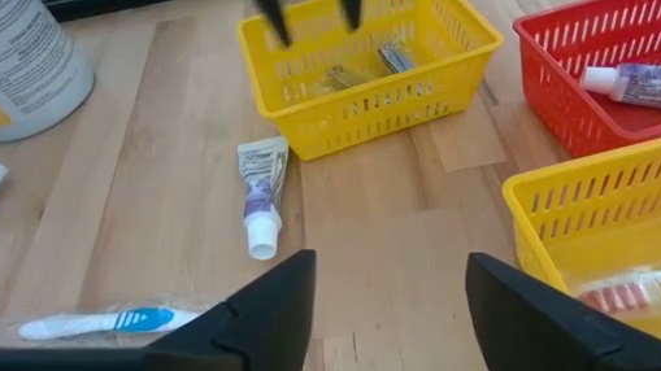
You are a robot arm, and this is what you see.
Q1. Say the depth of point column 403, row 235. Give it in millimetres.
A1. 244 mm.

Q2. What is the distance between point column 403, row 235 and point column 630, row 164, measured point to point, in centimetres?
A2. 11.9 cm.

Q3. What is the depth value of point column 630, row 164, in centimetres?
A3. 18.5 cm.

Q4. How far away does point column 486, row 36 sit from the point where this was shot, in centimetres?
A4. 25.6 cm.

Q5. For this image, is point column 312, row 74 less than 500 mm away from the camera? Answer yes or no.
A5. Yes.

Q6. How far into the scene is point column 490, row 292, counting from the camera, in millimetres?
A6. 88 mm.

